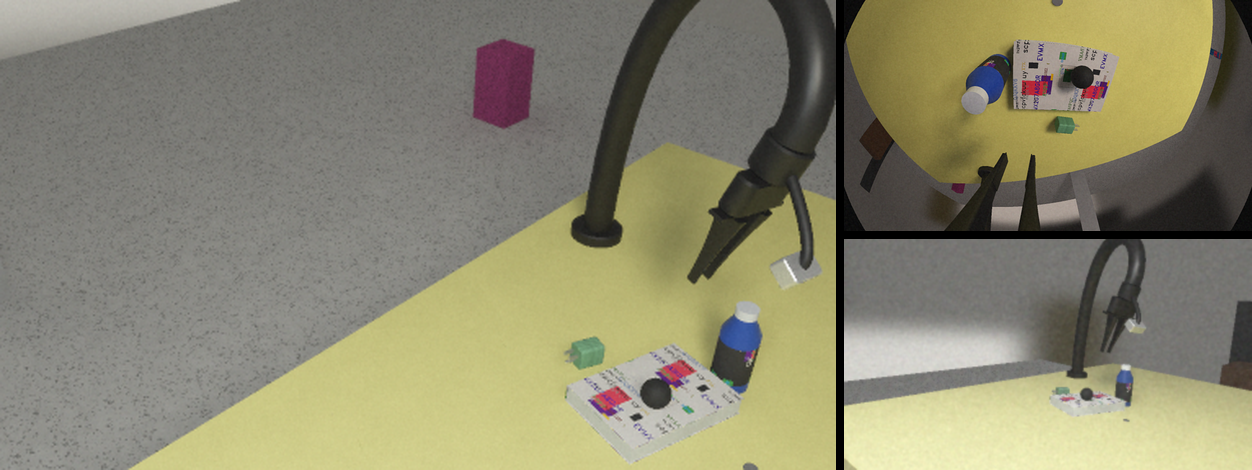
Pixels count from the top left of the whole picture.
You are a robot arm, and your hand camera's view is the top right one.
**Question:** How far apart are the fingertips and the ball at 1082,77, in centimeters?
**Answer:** roughly 14.6 cm

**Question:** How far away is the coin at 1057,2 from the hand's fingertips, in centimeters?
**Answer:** roughly 24.2 cm

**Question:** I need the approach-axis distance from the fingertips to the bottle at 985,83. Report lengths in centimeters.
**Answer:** roughly 3.3 cm

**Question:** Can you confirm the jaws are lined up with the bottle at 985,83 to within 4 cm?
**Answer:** nope

